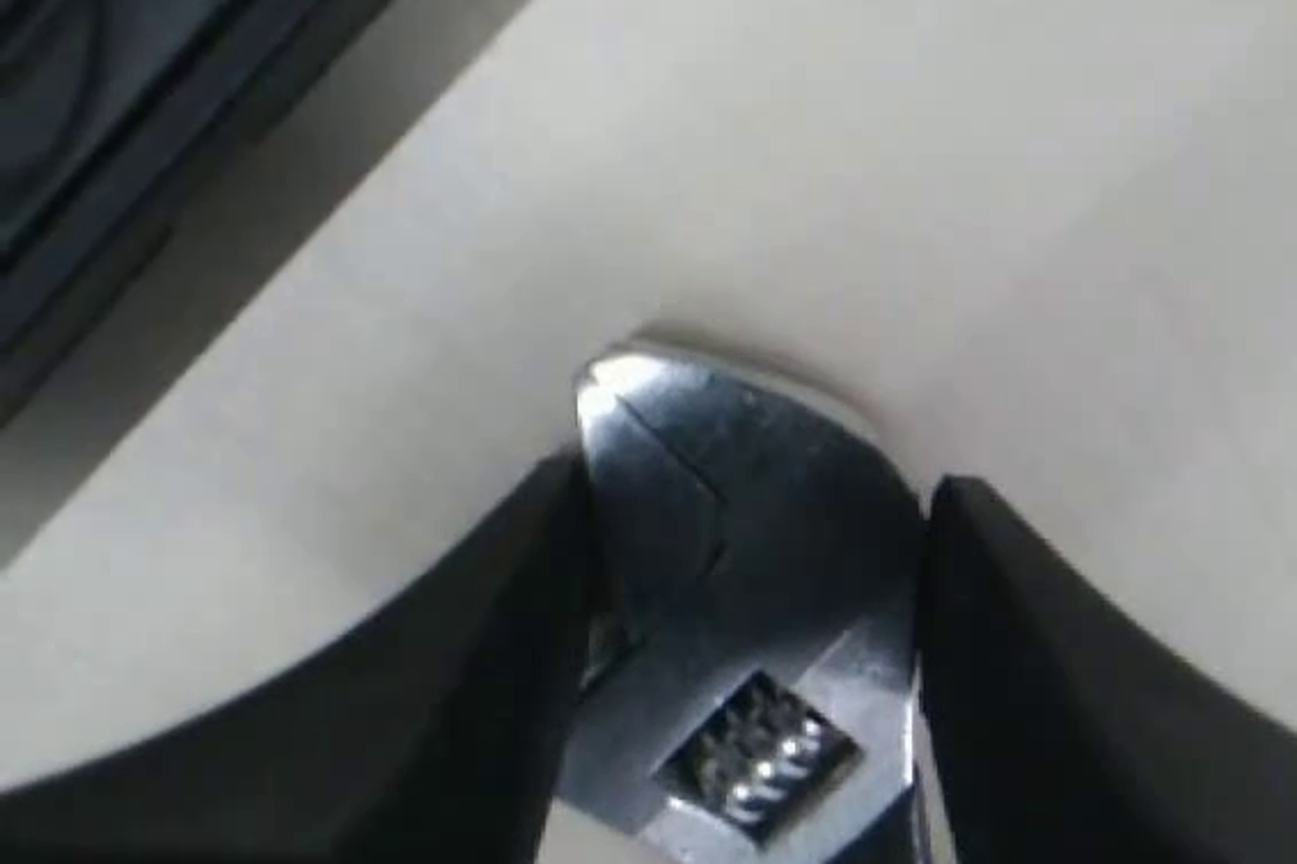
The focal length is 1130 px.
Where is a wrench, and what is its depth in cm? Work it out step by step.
Location: (748, 539)
Opposite edges: (598, 600), (914, 618)
Span in pixels = sqrt((914 - 598)^2 + (618 - 600)^2) = 317 px
Real span: about 3.2 cm
Depth = focal length * real span / span in pixels = 1130 * 3.2 / 317 = 11.4 cm
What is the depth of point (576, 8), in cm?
11.0
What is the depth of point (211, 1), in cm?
8.9
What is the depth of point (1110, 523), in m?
0.120
